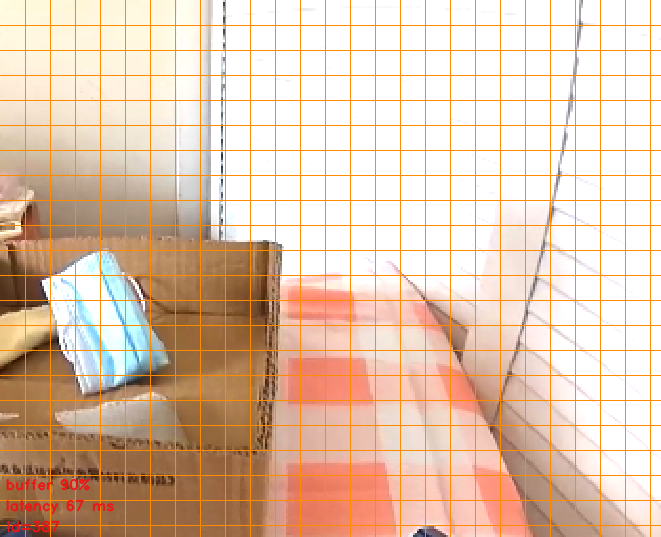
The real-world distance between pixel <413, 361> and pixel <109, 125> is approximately 32 in.
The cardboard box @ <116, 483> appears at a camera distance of 8 in.
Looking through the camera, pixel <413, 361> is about 17 in away.
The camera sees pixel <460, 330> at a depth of 20 in.
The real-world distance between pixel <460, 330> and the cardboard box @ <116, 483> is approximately 15 in.
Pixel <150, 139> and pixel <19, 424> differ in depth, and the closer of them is pixel <19, 424>.
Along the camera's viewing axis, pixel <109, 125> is 39 in out.
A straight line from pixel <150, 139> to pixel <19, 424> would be 33 in long.
